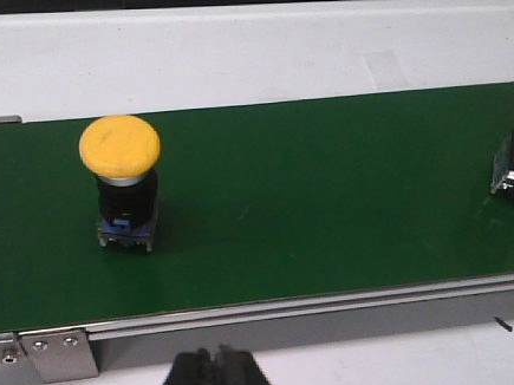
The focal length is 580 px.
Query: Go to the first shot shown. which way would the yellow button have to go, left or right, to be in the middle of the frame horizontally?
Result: right
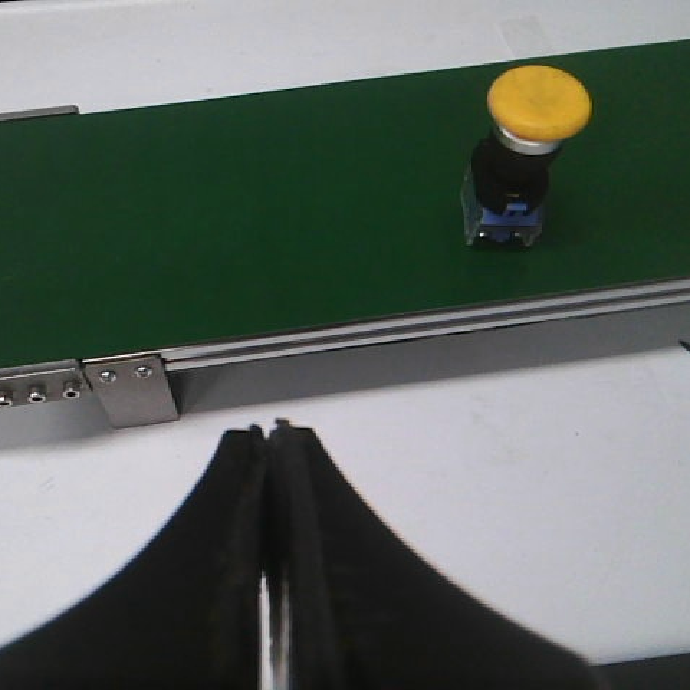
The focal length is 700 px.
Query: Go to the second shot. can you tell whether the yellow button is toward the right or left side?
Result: right
